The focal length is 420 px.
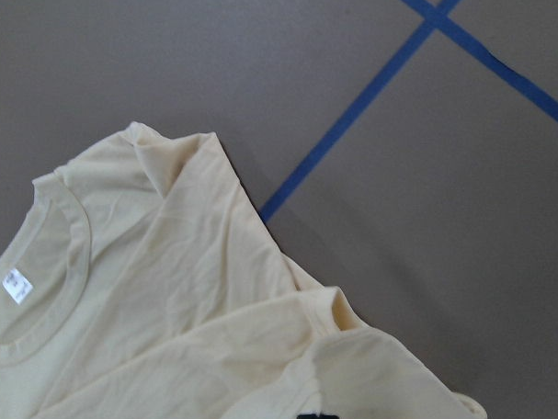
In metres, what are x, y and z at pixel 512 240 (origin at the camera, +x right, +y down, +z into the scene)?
(0.155, 0.020, 0.281)

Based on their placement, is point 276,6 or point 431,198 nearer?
point 431,198

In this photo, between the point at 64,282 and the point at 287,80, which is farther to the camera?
the point at 64,282

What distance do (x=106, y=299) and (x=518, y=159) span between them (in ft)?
1.050

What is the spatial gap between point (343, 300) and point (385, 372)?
0.193 ft

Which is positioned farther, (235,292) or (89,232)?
(89,232)

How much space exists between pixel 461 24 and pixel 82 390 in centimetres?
39.6

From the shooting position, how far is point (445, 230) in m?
0.291

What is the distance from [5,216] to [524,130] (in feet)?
1.368

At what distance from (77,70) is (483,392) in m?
0.397

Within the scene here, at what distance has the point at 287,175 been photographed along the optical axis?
0.316 meters

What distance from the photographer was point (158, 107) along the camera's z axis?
13.45 inches

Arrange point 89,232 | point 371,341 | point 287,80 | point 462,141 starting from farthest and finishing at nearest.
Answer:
1. point 89,232
2. point 287,80
3. point 462,141
4. point 371,341

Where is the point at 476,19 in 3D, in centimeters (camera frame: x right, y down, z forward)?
(13.5, -13.0, 28.9)

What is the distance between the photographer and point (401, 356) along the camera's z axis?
0.807ft

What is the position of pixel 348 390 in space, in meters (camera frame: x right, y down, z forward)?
(0.041, 0.105, 0.248)

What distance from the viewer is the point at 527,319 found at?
27.8cm

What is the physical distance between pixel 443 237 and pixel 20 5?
0.404 m

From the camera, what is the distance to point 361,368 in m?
0.247

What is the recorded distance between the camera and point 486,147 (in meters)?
0.286

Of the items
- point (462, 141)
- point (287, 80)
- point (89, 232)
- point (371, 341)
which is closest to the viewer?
point (371, 341)

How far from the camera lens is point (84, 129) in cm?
35.6

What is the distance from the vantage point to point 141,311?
0.330 metres
